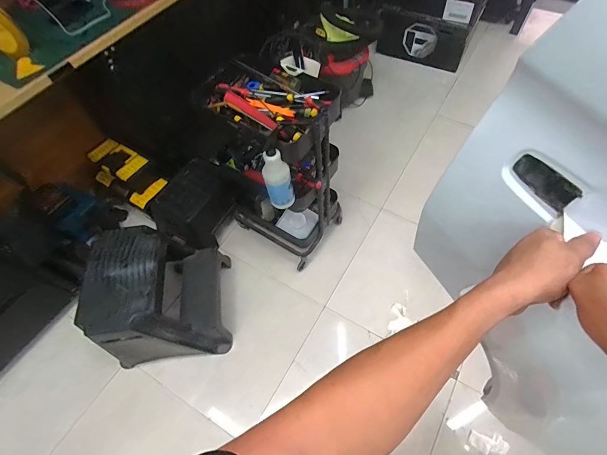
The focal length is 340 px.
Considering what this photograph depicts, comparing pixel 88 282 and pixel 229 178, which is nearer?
pixel 88 282

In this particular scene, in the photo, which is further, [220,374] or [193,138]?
[193,138]

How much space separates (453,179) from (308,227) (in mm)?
1088

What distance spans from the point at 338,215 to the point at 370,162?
418mm

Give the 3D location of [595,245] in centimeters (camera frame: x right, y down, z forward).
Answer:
(31.8, 2.0, 36.0)

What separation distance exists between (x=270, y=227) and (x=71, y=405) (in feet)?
3.67

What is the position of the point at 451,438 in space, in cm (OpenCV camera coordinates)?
(55.4, 78.9, 126.2)

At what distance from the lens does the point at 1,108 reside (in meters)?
1.05

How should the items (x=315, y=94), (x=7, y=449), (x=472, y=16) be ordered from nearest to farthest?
1. (x=315, y=94)
2. (x=7, y=449)
3. (x=472, y=16)

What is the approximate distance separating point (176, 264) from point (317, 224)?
2.267ft

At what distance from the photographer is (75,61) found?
1146 mm

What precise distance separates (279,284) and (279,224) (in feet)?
0.97

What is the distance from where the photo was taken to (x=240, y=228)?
5.806ft

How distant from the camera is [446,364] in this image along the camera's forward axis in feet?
1.05

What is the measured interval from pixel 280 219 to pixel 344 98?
94.2 centimetres

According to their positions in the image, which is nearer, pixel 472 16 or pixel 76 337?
pixel 76 337

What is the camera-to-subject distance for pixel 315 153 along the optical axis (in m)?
1.13

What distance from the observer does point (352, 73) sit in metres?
1.95

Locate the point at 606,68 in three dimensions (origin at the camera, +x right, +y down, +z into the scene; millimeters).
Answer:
(300, -157, 326)

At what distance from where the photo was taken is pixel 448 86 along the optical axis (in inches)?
88.81

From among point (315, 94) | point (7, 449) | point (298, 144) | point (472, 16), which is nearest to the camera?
point (298, 144)

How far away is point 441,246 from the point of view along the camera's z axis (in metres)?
0.50

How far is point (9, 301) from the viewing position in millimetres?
1425
